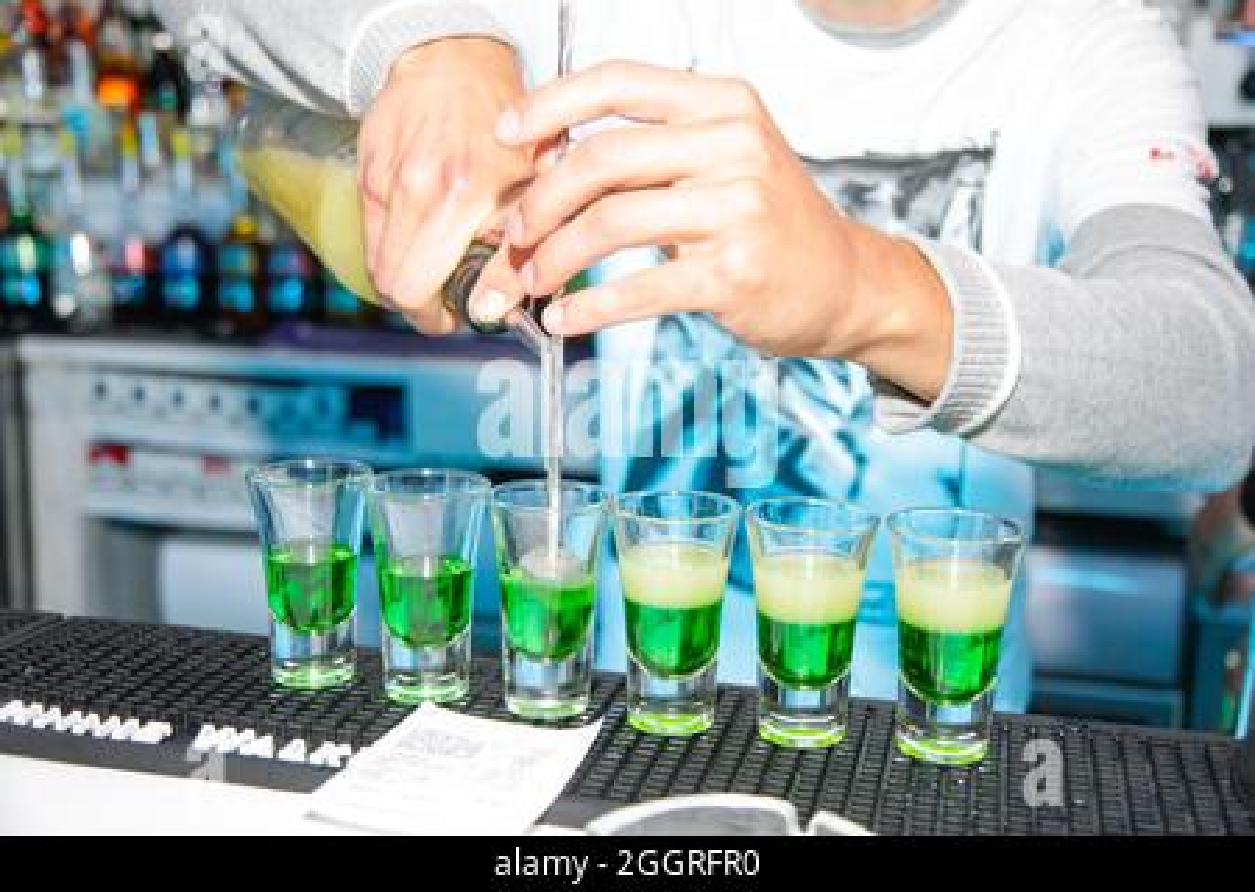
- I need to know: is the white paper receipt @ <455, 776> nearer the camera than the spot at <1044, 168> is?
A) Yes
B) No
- A
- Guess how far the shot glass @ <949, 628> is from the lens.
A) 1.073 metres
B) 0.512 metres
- A
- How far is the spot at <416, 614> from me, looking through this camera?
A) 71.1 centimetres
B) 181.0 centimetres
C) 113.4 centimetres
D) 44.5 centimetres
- C
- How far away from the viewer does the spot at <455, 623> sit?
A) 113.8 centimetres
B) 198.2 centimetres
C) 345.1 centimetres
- A
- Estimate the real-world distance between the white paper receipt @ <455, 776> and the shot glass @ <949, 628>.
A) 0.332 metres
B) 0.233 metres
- B
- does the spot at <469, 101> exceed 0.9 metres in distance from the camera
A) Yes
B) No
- A
